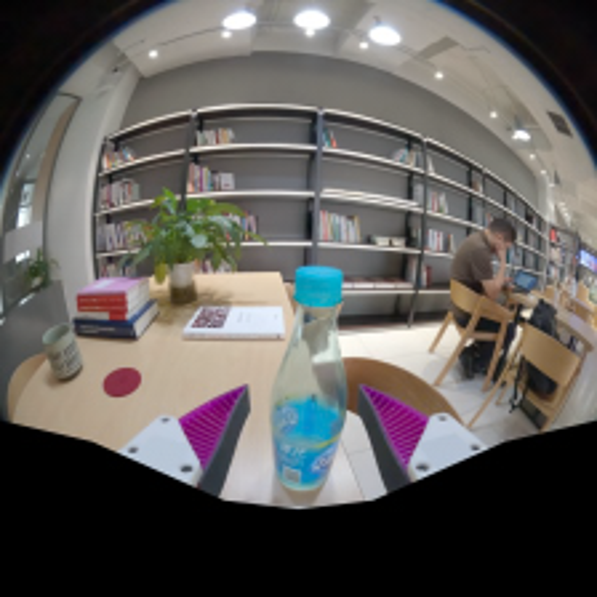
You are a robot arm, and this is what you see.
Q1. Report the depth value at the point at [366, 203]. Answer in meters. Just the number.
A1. 2.09

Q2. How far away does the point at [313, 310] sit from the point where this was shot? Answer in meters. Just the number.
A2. 0.14

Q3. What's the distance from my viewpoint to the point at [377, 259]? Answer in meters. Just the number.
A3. 2.35

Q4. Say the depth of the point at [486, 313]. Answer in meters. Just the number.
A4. 1.10

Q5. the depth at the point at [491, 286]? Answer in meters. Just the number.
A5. 1.04

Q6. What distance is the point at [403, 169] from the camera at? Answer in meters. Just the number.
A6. 1.85

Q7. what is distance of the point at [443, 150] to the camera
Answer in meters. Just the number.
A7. 1.82

